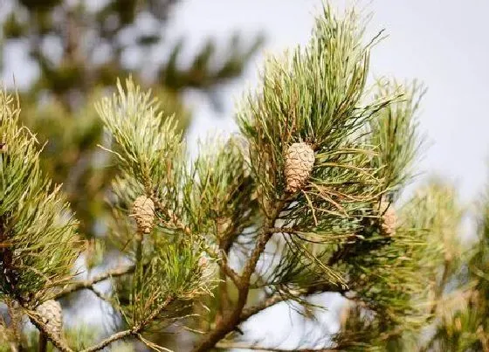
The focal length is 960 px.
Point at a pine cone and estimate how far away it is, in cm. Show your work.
Pixel: (298, 166)
Edges: (292, 192), (303, 142)
Apparent span = √((303 - 292)² + (192 - 142)²) = 51 px
Physical span ≈ 4.3 cm
Depth = focal length · physical span / apparent span = 960 · 4.3 / 51 = 80.9 cm
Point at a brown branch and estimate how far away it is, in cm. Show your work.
Pixel: (285, 298)
Edges: (241, 313), (346, 289)
Apparent span = √((346 - 241)² + (313 - 289)²) = 108 px
Physical span ≈ 10.4 cm
Depth = focal length · physical span / apparent span = 960 · 10.4 / 108 = 92.4 cm
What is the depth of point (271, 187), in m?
0.84
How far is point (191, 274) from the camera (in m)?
0.81
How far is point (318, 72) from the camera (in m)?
0.82
